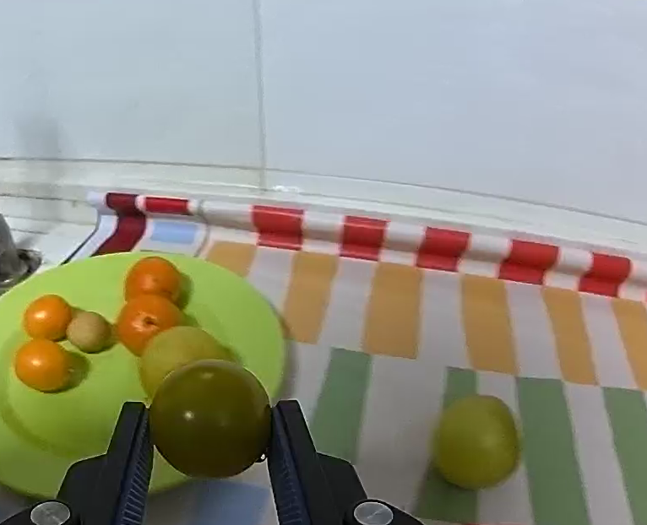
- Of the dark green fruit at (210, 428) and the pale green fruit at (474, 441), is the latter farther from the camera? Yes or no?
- Yes.
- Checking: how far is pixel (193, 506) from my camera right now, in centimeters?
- Approximately 23.6 centimeters.
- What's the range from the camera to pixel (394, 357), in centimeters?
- I'd estimate 34.2 centimeters.
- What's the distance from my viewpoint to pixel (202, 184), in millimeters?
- About 443 millimeters from the camera.
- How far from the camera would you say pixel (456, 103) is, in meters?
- Roughly 0.376 meters from the viewpoint.
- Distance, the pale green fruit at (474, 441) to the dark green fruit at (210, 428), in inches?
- 6.9 inches
